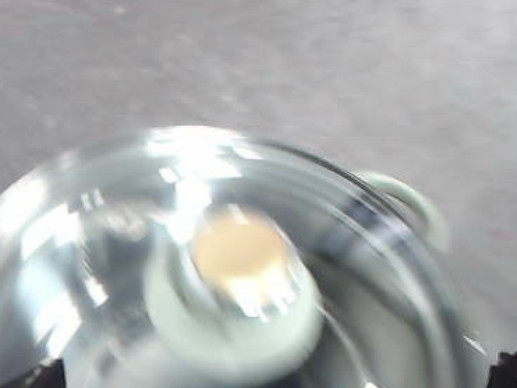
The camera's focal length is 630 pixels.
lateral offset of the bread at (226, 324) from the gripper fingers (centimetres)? The camera can't see the bread from here.
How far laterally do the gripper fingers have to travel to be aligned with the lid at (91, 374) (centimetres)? left: 10.2 centimetres
